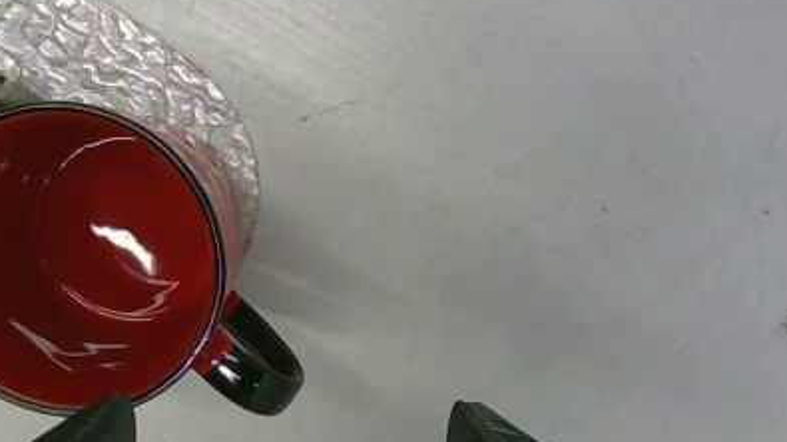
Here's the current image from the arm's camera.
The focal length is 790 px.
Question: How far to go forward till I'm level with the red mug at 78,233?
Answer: 130 mm

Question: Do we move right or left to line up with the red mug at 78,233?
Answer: Left

